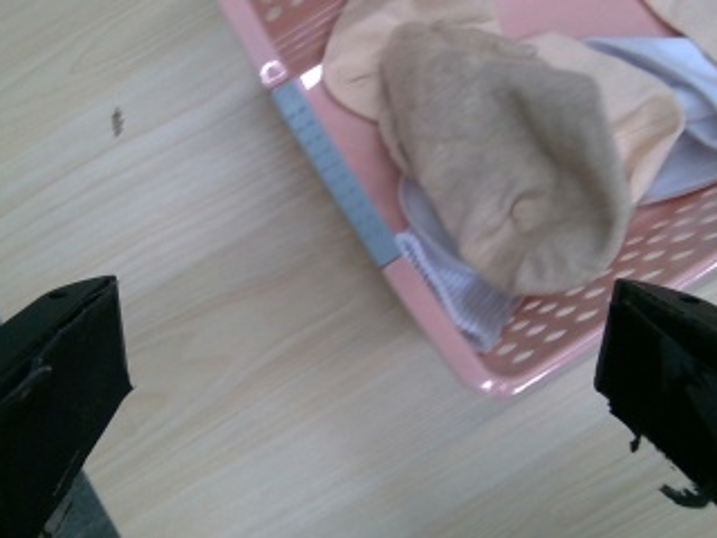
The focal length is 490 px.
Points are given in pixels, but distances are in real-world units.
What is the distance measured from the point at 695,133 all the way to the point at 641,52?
48 millimetres

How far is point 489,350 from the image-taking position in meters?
0.221

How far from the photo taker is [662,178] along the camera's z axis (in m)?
0.267

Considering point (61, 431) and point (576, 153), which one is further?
point (576, 153)

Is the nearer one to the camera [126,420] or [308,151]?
[308,151]

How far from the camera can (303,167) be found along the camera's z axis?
267 mm

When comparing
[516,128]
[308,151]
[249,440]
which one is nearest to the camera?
[308,151]

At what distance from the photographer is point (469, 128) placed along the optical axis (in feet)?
0.728

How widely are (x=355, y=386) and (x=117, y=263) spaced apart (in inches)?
5.80

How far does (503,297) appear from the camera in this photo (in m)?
0.247

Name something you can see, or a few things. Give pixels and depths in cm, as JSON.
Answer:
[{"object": "tan sock", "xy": [503, 169], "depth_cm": 21.8}]

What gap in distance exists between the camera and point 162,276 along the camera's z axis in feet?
0.852

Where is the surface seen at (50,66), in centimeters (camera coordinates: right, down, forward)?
(-17.4, -11.5, 25.9)

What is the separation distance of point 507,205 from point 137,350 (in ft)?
0.668

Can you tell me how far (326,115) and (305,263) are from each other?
81 millimetres

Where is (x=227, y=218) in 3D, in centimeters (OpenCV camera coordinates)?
(-7.2, -2.8, 26.3)

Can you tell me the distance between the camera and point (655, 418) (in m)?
0.082

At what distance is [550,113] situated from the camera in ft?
0.637
